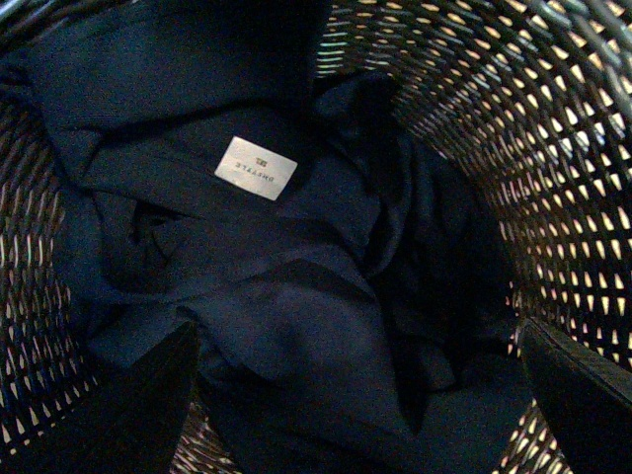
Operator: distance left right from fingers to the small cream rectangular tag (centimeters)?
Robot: 4.0 to the left
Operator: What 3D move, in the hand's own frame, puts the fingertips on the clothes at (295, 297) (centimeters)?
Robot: 1.9 to the left, 5.7 down, 8.6 forward
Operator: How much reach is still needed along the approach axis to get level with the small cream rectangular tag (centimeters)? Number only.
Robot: 12.5
